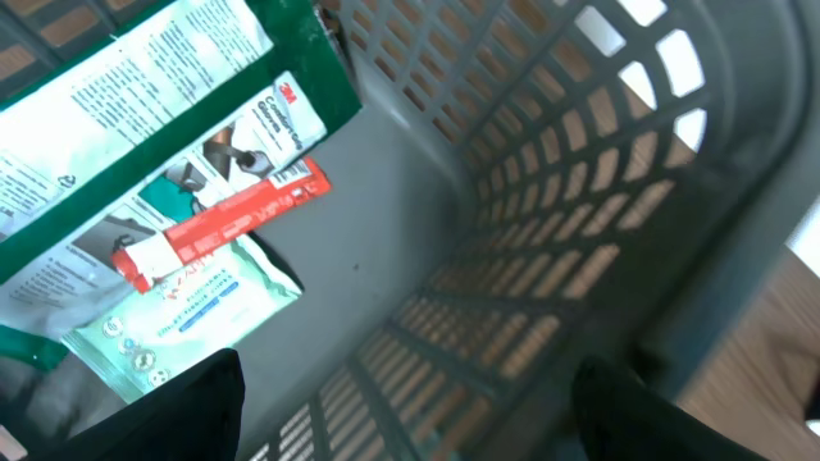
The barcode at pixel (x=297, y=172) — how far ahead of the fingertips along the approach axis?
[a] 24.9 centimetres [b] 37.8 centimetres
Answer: a
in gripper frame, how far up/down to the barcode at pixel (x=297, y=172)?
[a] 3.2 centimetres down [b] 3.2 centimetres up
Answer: a
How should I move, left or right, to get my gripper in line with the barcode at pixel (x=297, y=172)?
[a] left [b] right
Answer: a
